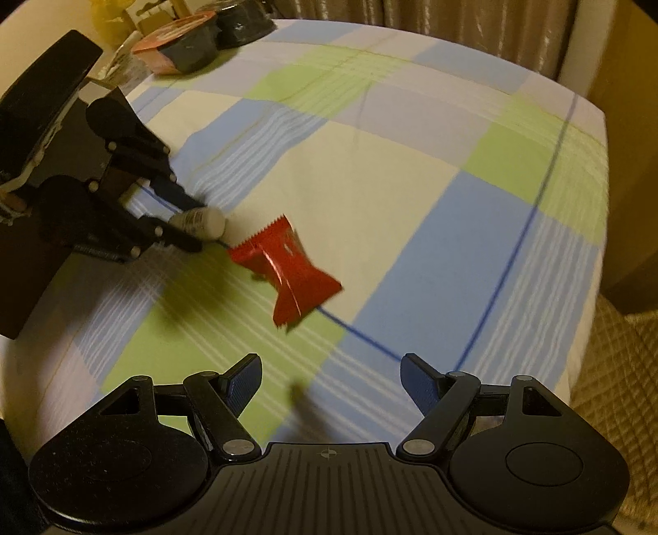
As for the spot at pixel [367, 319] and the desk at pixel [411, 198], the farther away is the desk at pixel [411, 198].
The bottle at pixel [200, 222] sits 21 centimetres from the camera.
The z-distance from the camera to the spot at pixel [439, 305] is 18 centimetres.
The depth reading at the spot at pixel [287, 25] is 42 centimetres.
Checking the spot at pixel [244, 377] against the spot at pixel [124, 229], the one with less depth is the spot at pixel [244, 377].
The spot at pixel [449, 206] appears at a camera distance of 21 centimetres.
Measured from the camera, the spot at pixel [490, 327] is 17 centimetres away.
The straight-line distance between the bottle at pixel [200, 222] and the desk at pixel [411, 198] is 16 centimetres.
